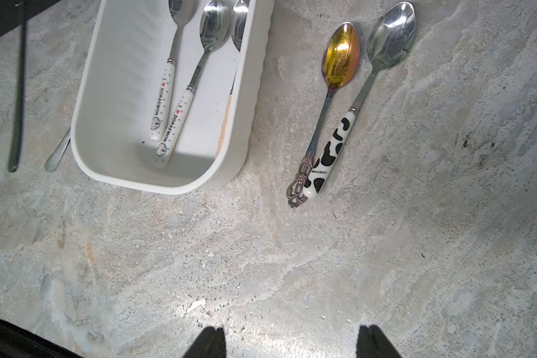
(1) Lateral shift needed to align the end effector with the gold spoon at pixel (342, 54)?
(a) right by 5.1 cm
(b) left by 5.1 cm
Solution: (a) right by 5.1 cm
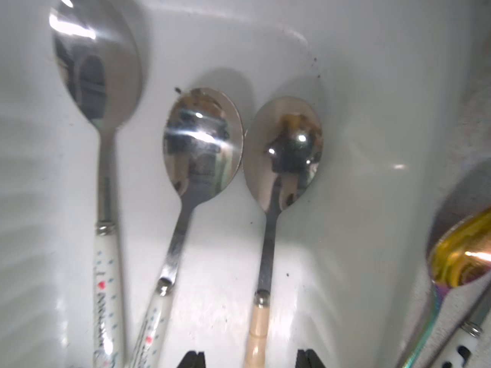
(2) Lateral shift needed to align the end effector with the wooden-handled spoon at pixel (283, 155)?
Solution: right by 1.7 cm
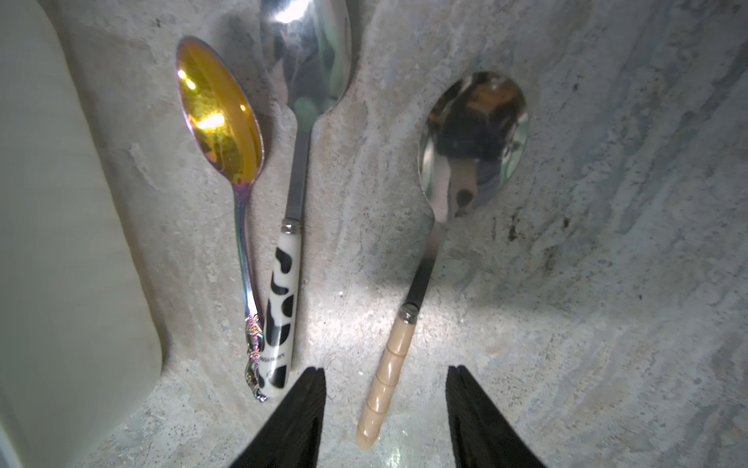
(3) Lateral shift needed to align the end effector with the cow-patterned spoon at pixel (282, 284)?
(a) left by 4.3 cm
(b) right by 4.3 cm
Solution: (a) left by 4.3 cm
